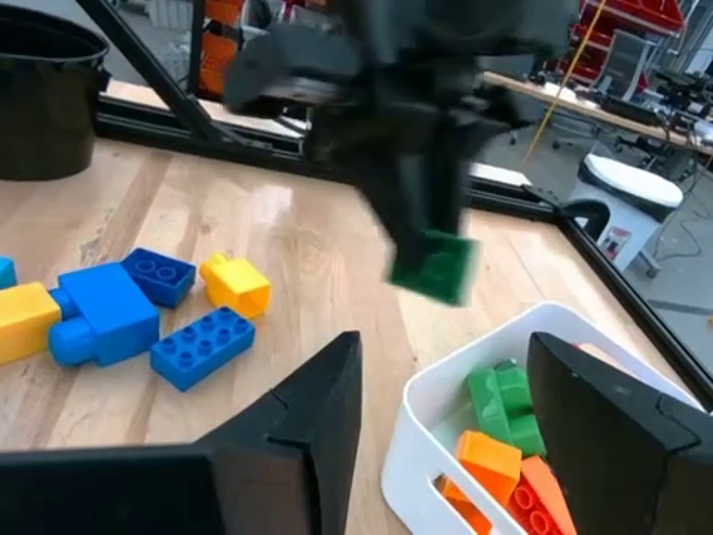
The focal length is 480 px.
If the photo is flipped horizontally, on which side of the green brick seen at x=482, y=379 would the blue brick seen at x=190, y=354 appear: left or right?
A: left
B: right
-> B
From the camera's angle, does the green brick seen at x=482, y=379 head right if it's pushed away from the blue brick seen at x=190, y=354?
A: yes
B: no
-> A
